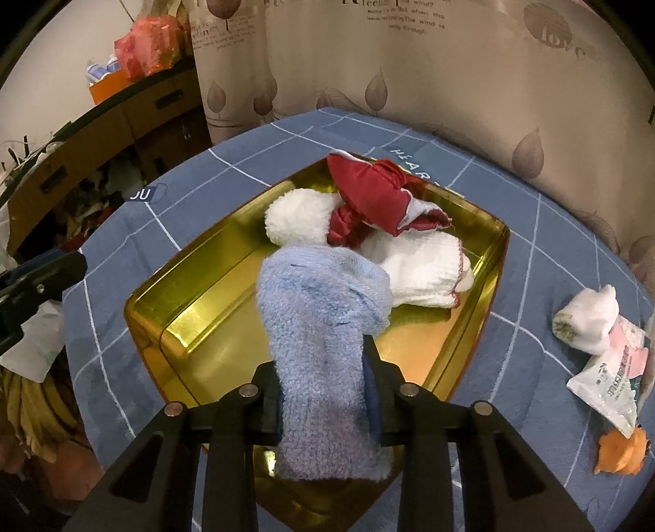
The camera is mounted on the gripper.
- From this vantage point, how far off is the point at x=523, y=330? [inches] Round it.
- 7 inches, roughly.
- Locate the light blue fluffy sock and estimate the distance from the camera (inches).
- x=324, y=311, 4 inches
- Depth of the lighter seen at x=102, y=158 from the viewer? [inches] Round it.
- I can't answer that: there isn't a lighter in the photo.
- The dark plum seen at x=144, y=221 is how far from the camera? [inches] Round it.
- I don't see a dark plum.
